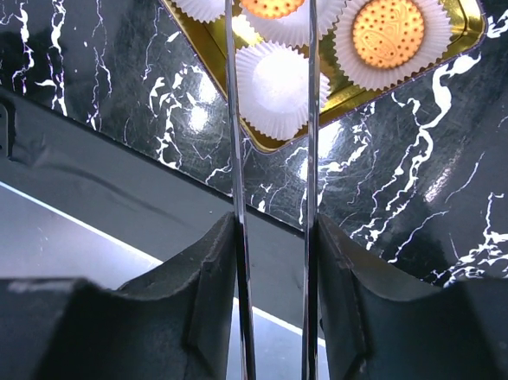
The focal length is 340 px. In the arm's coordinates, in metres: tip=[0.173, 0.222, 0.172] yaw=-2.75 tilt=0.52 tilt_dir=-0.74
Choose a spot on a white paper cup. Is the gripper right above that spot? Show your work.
White paper cup: pixel (277, 86)
Where the gripper would land: (322, 126)
Error right in the image ≈ -0.031 m
Error up in the image ≈ 0.038 m
Image right, in the arm's axes = (cos(yaw), sin(yaw)) = (cos(-2.75), sin(-2.75)) = (-0.924, -0.382)
Image up, in the arm's axes = (-sin(yaw), cos(yaw)) = (0.382, -0.924)
Move = error right × image right + error up × image up = -0.031 × (-0.924, -0.382) + 0.038 × (0.382, -0.924) = (0.043, -0.023) m
Target = tip + move = (0.173, 0.222) + (0.043, -0.023) = (0.216, 0.199) m
Distance to move = √(0.043² + (-0.023)²) = 0.049 m
Lined up (within 0.02 m)? 0.049 ≥ 0.02, so no
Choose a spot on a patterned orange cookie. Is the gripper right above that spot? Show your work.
Patterned orange cookie: pixel (389, 31)
Where the gripper would land: (322, 126)
Error right in the image ≈ 0.047 m
Error up in the image ≈ 0.076 m
Image right, in the arm's axes = (cos(yaw), sin(yaw)) = (cos(-2.75), sin(-2.75)) = (-0.924, -0.382)
Image up, in the arm's axes = (-sin(yaw), cos(yaw)) = (0.382, -0.924)
Move = error right × image right + error up × image up = 0.047 × (-0.924, -0.382) + 0.076 × (0.382, -0.924) = (-0.014, -0.088) m
Target = tip + move = (0.173, 0.222) + (-0.014, -0.088) = (0.159, 0.134) m
Distance to move = √((-0.014)² + (-0.088)²) = 0.089 m
Lined up (within 0.02 m)? 0.089 ≥ 0.02, so no
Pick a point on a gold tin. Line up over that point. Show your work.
Gold tin: pixel (342, 97)
Where the gripper would land: (322, 126)
Error right in the image ≈ 0.017 m
Error up in the image ≈ 0.032 m
Image right, in the arm's axes = (cos(yaw), sin(yaw)) = (cos(-2.75), sin(-2.75)) = (-0.924, -0.382)
Image up, in the arm's axes = (-sin(yaw), cos(yaw)) = (0.382, -0.924)
Move = error right × image right + error up × image up = 0.017 × (-0.924, -0.382) + 0.032 × (0.382, -0.924) = (-0.003, -0.036) m
Target = tip + move = (0.173, 0.222) + (-0.003, -0.036) = (0.170, 0.186) m
Distance to move = √((-0.003)² + (-0.036)²) = 0.036 m
Already lined up (within 0.02 m)? 0.036 ≥ 0.02, so no
